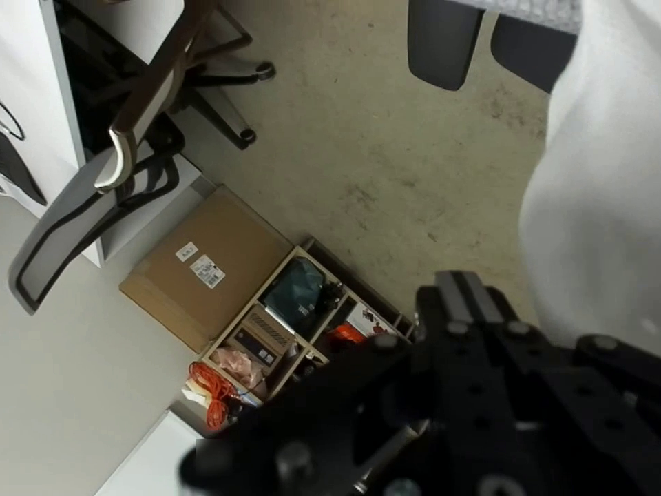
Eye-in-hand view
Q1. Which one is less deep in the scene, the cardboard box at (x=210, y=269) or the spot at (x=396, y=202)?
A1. The spot at (x=396, y=202).

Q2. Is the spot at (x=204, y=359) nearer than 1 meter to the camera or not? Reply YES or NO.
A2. NO.

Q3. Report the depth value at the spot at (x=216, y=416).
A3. 2.11 meters.

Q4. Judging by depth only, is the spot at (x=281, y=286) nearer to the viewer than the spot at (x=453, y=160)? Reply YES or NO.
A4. NO.

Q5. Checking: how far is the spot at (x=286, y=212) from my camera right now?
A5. 2.44 meters.

